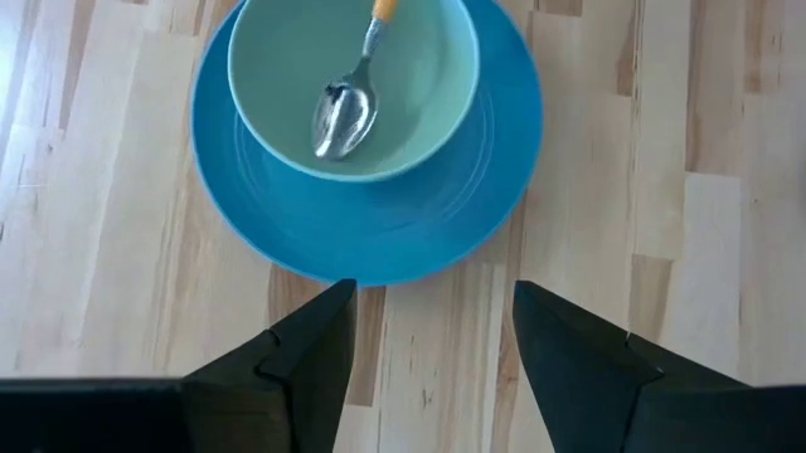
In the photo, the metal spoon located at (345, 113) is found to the left of the gripper.
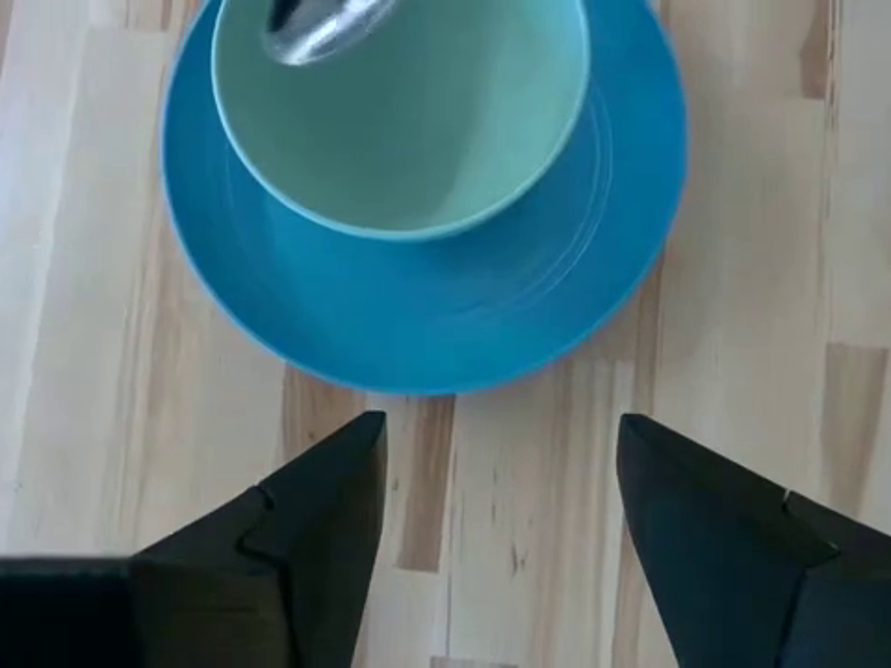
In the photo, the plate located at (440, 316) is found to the left of the gripper.
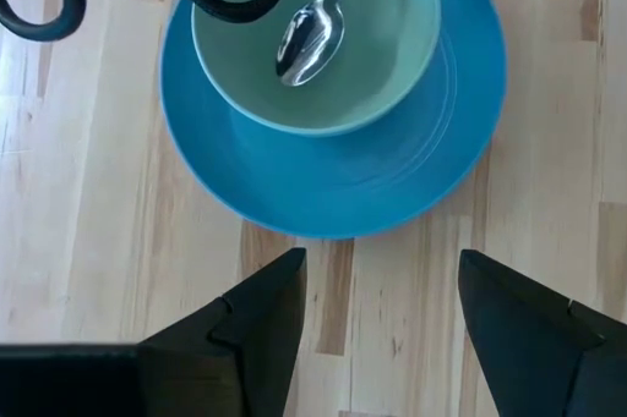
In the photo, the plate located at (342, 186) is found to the left of the gripper.
